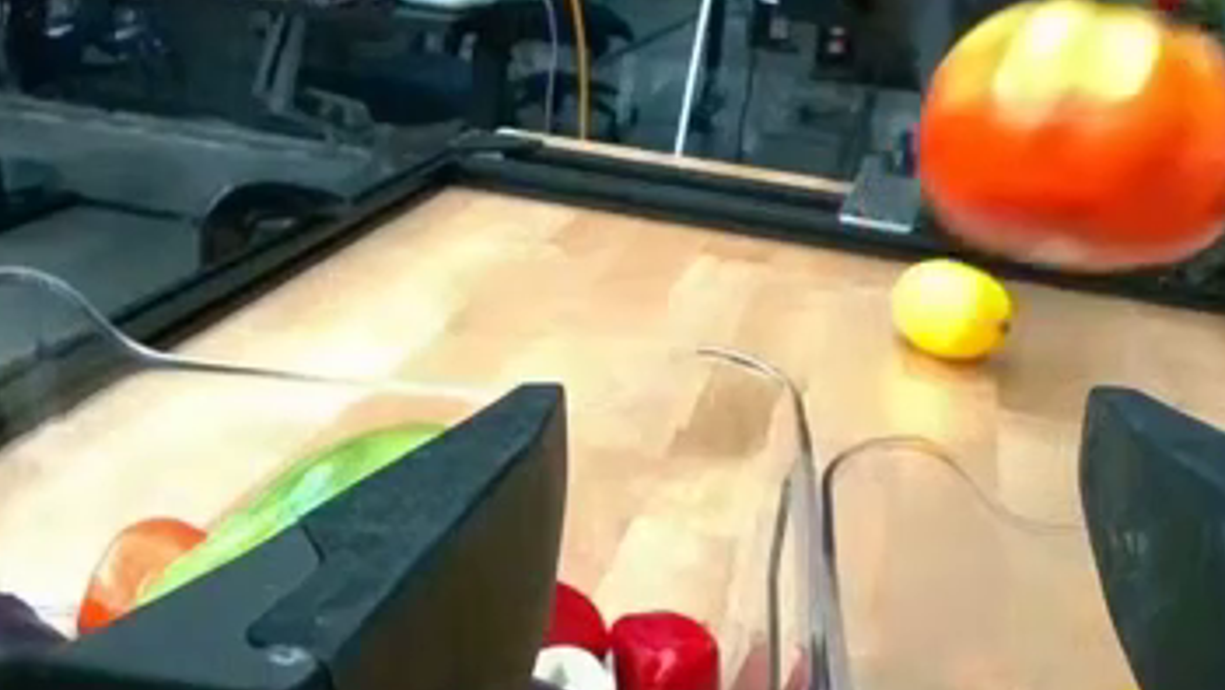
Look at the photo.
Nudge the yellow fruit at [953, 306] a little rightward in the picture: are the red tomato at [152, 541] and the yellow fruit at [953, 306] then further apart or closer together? further apart
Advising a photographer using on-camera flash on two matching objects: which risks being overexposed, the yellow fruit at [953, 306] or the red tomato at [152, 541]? the red tomato
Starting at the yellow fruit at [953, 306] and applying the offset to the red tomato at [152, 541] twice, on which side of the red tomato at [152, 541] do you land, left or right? left
